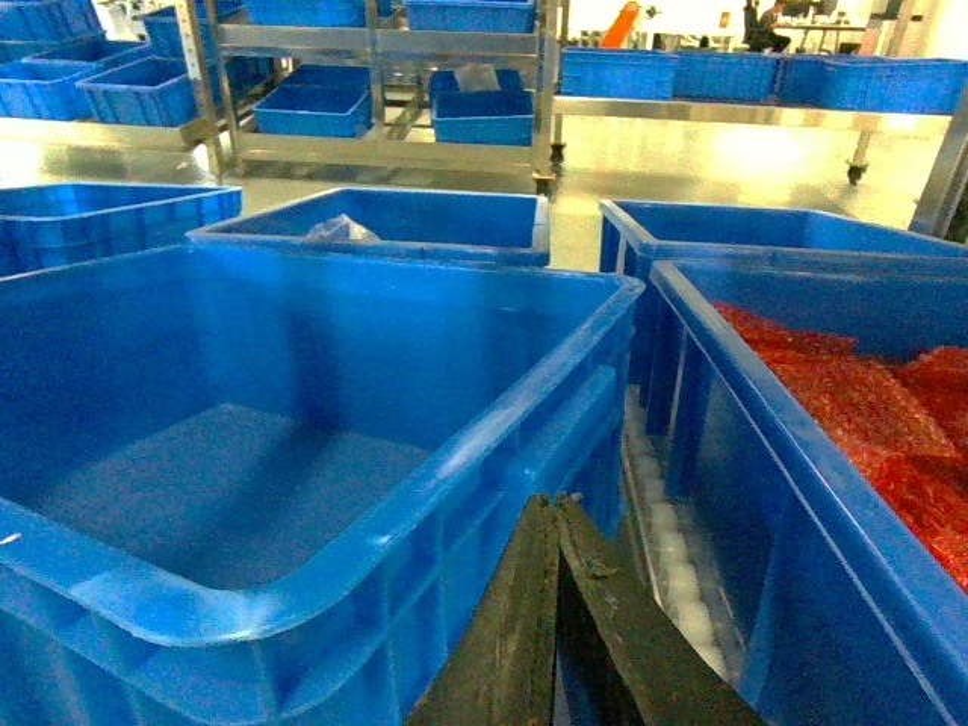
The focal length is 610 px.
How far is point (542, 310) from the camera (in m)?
0.415
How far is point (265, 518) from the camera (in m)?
0.441
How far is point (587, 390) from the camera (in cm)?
27.6
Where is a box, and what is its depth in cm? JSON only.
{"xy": [418, 226], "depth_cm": 101.4}
